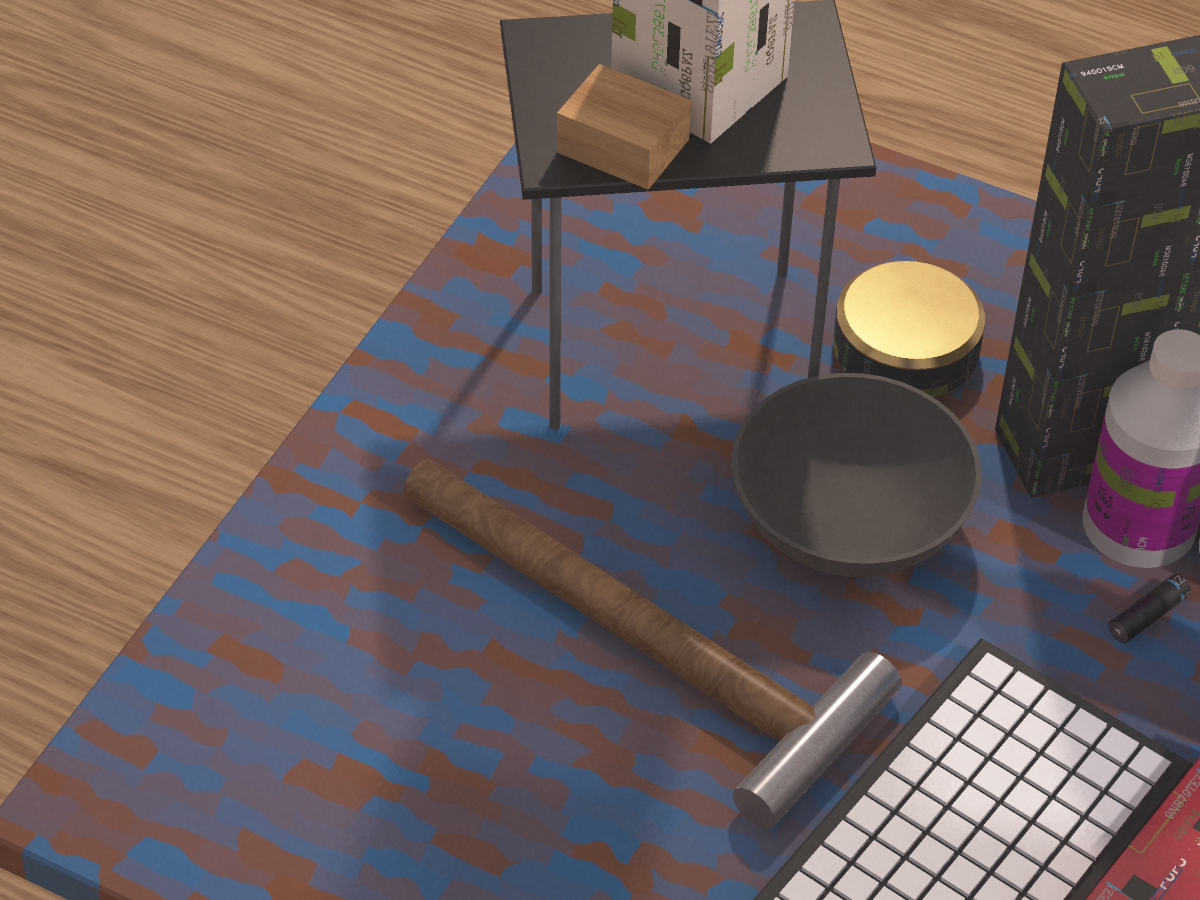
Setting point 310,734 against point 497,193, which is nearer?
point 310,734

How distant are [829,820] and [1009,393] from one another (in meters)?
0.288

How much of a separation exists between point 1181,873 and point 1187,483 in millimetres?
225

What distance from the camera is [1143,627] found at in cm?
151.0

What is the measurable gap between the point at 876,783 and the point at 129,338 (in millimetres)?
1197

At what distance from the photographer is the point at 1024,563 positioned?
154.8 cm

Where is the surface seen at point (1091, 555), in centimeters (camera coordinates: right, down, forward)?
(26.9, 5.8, 155.2)

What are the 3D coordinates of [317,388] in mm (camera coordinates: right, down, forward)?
(-242, -53, 2428)

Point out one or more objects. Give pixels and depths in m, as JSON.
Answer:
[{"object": "battery", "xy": [1149, 608], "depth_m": 1.511}, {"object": "bowl", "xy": [855, 473], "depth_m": 1.582}]

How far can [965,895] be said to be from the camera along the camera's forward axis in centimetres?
139.3

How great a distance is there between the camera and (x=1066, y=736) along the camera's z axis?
1453 mm

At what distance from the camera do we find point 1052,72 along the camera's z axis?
2.705 metres

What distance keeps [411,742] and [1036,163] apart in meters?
1.329

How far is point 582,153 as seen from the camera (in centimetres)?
145.5

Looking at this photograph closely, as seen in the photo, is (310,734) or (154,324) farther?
(154,324)

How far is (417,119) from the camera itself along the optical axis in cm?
265.0

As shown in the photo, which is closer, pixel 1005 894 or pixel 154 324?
pixel 1005 894

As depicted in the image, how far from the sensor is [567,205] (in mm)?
1724
